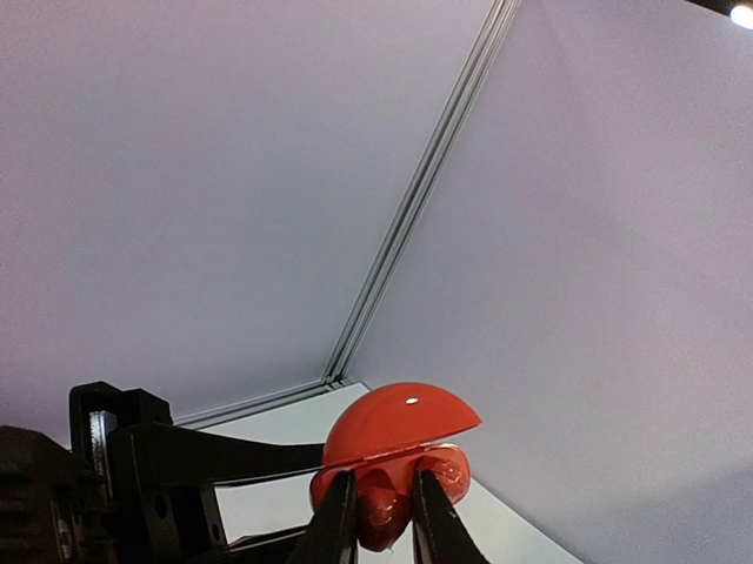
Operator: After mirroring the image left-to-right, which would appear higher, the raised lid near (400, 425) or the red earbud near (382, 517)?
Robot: the raised lid
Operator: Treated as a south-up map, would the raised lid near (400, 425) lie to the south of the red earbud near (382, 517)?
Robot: yes
